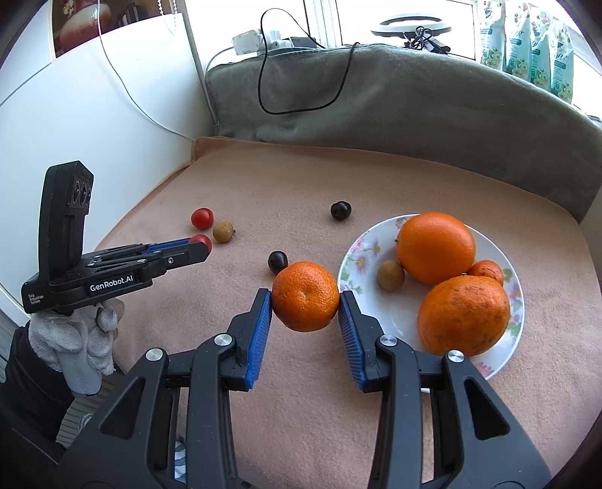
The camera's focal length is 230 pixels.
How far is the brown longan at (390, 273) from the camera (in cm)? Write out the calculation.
Actual size ≈ 2.9 cm
Opposite edges: (390, 259), (390, 292)
Apparent size = 292 - 259 = 33 px
Depth = focal length * actual size / apparent size = 230 * 2.9 / 33 = 20.2 cm
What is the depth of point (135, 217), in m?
0.370
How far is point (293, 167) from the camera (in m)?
0.387
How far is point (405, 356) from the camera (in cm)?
6.6
